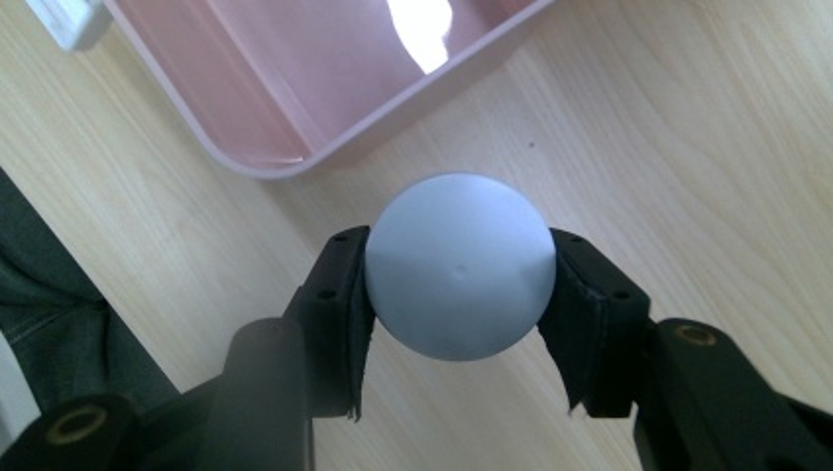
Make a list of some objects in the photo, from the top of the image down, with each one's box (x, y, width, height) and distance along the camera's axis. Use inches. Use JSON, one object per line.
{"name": "pink plastic bin", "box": [106, 0, 446, 179], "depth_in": 10.1}
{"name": "white plastic object", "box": [365, 173, 191, 188], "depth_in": 3.9}

